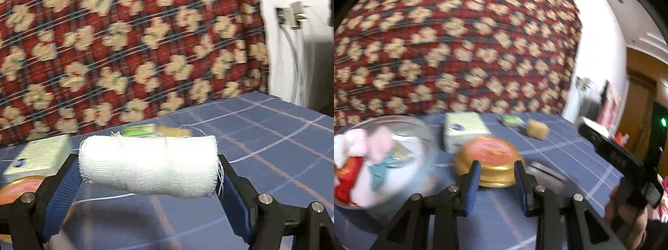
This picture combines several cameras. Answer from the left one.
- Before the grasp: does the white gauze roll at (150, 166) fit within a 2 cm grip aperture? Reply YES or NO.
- NO
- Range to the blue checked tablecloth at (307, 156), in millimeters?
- ~239 mm
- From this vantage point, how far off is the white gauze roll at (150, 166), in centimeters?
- ~10.1 cm
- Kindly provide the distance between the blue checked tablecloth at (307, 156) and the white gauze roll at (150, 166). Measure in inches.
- ~11.8 in
